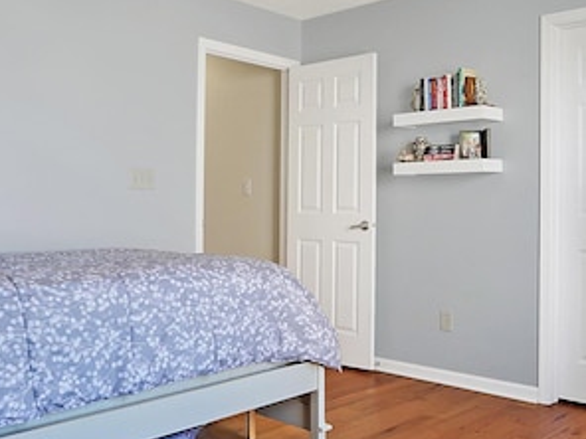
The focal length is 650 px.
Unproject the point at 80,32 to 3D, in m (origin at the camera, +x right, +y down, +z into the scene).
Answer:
(-1.10, -0.98, 3.50)

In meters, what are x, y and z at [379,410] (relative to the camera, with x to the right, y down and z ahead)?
(0.44, 0.96, 3.26)

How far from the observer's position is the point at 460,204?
3.71m

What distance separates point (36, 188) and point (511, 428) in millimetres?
2573

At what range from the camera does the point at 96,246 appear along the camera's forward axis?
11.7ft

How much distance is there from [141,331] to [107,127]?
5.89 feet

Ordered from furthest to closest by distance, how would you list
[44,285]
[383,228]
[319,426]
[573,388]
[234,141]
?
[234,141], [383,228], [573,388], [319,426], [44,285]

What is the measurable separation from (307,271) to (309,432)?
1.64m

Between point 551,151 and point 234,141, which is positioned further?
point 234,141

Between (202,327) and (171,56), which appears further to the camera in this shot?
(171,56)

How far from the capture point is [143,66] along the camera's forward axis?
375 cm

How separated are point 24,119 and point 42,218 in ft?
1.62

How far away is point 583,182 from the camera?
3273mm

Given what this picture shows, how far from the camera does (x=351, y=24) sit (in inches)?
169

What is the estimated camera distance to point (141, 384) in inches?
82.7

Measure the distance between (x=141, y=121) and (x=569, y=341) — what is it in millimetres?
2628

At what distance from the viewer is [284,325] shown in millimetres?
2532

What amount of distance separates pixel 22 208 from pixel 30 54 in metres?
0.76

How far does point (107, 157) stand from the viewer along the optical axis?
3.61m

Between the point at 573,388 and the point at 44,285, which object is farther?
the point at 573,388

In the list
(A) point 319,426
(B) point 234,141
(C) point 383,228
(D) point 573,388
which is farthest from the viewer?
(B) point 234,141

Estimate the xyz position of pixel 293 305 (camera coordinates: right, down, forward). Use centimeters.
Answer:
(1, 34, 259)

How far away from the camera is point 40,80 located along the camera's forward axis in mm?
3367
